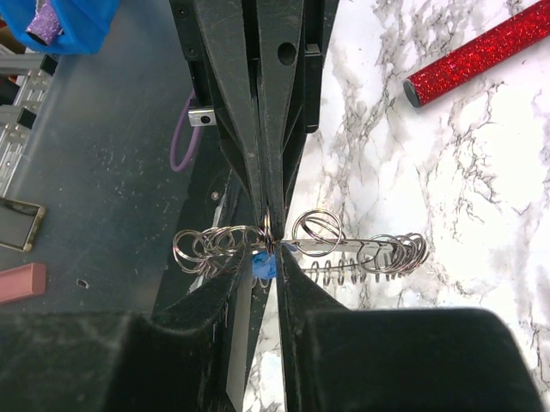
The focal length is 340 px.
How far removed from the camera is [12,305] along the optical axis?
52.9 cm

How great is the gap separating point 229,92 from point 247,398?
1.181ft

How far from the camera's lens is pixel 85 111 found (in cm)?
59.8

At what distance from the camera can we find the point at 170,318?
7.3cm

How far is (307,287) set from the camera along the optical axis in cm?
9.6

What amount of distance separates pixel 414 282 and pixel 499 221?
110mm

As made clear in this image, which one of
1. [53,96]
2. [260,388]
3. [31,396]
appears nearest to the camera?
[31,396]

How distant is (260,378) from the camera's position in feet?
1.265

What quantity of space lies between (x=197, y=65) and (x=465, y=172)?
32.3cm

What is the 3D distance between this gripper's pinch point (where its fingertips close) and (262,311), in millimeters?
278

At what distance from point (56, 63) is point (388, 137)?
65.1 centimetres

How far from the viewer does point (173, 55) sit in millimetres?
565

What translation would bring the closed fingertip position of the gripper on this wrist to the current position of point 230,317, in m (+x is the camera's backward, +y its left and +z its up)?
(0.068, 0.005, -0.007)

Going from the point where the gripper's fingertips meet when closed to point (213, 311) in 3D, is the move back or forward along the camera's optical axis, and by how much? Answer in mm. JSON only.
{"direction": "back", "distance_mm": 70}

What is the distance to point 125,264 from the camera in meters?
0.482

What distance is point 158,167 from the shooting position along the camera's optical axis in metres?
0.511

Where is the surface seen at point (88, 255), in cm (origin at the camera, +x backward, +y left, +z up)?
(-50.9, 28.6, -7.2)

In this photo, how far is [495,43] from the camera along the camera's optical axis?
36.9 centimetres

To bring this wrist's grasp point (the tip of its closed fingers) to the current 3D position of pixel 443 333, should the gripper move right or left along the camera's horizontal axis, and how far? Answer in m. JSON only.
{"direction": "right", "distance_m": 0.022}

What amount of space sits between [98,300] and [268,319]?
260 mm

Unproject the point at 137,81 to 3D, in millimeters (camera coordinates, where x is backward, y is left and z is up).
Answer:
(-575, 239, 217)

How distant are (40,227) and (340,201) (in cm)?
49.3

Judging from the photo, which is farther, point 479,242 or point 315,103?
point 479,242

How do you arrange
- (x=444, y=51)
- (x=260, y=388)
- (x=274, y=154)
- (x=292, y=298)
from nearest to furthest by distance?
(x=292, y=298), (x=274, y=154), (x=260, y=388), (x=444, y=51)

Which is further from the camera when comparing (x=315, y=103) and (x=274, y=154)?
(x=315, y=103)

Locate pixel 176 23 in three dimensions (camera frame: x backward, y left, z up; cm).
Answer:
(-15.8, 4.8, 8.7)

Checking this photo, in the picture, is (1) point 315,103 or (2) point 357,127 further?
(2) point 357,127
